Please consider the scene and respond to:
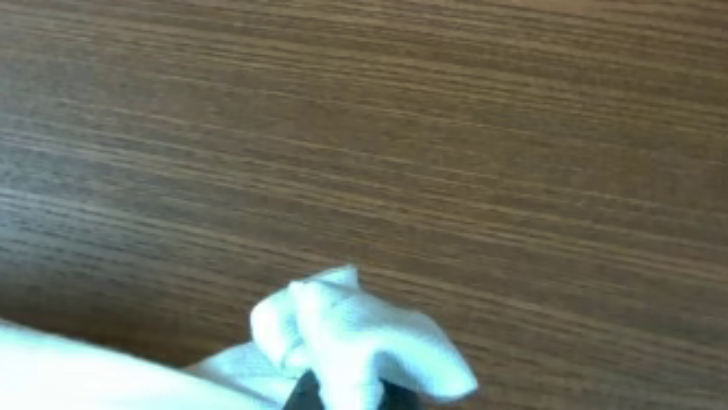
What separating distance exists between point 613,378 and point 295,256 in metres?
0.100

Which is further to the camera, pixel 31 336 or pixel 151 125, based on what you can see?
pixel 151 125

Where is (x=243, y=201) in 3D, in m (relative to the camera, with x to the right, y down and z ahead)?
(-0.038, -0.001, 0.223)

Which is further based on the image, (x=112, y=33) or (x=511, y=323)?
(x=112, y=33)

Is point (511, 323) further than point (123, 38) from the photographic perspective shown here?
No

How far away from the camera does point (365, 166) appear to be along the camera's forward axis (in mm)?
224

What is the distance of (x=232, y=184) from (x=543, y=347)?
0.107 m

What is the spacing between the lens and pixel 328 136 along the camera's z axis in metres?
0.226

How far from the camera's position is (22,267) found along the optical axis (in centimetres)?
22.3

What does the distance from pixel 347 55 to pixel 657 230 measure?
0.366 feet

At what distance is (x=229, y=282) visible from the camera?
21.8 cm

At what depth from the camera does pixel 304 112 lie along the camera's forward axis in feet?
0.749

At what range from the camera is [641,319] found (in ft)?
0.691

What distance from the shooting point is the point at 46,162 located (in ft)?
0.752

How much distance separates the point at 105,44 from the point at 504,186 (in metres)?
0.141

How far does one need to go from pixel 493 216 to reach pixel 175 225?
0.325ft

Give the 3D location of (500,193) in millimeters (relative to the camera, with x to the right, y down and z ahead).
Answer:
(42, -4, 220)

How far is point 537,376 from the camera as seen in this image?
0.209m

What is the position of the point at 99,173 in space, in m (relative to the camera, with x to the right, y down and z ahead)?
(-0.085, -0.010, 0.228)

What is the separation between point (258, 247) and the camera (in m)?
0.220

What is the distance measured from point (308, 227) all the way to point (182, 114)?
57 mm
